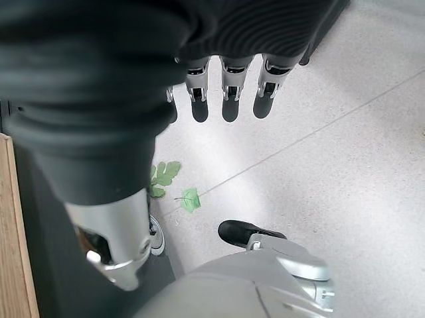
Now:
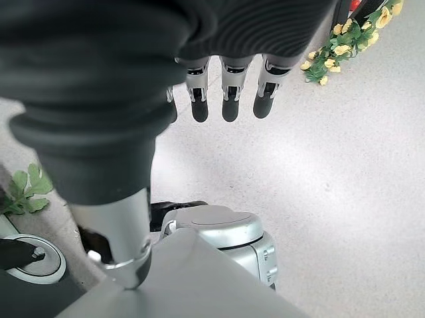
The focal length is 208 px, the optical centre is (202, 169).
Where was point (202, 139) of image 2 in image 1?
[296, 178]
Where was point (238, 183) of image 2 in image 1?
[322, 230]
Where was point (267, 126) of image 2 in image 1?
[370, 184]
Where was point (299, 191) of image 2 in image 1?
[390, 260]
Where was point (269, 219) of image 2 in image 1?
[347, 277]
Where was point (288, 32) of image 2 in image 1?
on the gripper
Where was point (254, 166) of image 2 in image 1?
[345, 219]
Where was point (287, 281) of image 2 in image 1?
out of view
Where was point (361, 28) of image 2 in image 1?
out of view
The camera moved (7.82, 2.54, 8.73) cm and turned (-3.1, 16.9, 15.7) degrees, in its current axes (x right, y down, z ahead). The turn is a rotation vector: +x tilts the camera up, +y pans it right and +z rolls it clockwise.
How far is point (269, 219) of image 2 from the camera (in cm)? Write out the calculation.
In image 1: (347, 277)
Lens distortion: small
Corrected for the turn = (347, 277) rotated by (3.1, -16.9, -15.7) degrees = (286, 220)
Parallax in x = 286 - 269 = 17 px
Pixels from centre = 286 - 202 = 84 px
Depth = (focal length · move right - pixels from centre · move ahead) / parallax = (208 · 7.82 - 84 · 8.73) / 17 = (1626.56 - 733.32) / 17 = 893.24 / 17 = 52.5 cm
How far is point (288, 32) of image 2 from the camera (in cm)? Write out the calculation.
In image 1: it moves with the camera, so can't triangulate
Depth ≈ 7.6 cm
